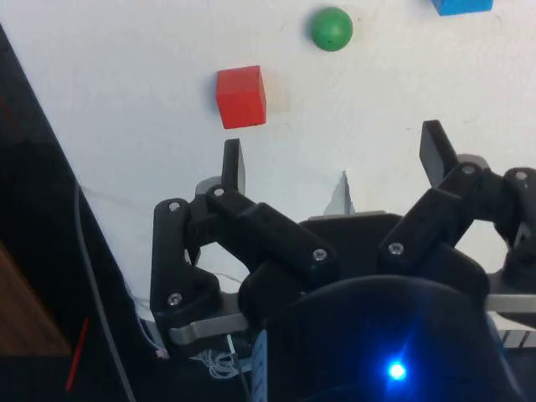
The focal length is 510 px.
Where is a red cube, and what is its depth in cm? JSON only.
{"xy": [240, 95], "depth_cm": 55.9}
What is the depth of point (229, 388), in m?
1.130
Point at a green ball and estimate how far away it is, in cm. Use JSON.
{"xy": [330, 29], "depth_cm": 51.6}
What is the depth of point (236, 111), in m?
0.573
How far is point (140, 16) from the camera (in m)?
0.548
